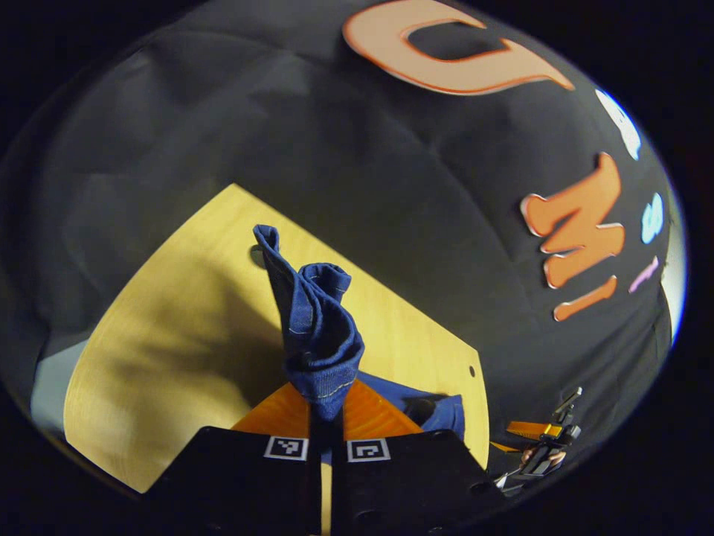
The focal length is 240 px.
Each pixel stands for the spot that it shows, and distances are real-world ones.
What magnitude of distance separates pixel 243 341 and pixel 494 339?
0.757m

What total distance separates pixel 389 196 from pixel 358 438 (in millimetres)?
433

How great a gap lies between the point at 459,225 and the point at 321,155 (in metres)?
0.307

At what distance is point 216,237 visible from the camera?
376 mm

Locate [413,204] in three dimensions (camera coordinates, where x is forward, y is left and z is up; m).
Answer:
(0.437, -0.112, 0.139)

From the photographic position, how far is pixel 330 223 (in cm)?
49.6

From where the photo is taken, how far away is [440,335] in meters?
0.693

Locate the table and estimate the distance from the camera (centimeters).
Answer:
(180, 312), 25.2 centimeters

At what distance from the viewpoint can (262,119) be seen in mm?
313

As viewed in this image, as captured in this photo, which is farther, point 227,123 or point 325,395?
point 227,123

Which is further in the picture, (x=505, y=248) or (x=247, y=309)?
(x=505, y=248)

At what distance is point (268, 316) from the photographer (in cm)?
35.0

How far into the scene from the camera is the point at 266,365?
0.292 meters

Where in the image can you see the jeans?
(314, 327)

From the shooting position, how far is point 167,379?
7.26 inches

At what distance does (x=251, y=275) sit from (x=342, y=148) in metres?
0.300

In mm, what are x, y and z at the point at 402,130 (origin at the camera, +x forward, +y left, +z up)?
(333, -84, 260)

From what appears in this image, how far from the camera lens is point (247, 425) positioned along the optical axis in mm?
71

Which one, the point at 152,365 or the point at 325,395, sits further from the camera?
the point at 152,365
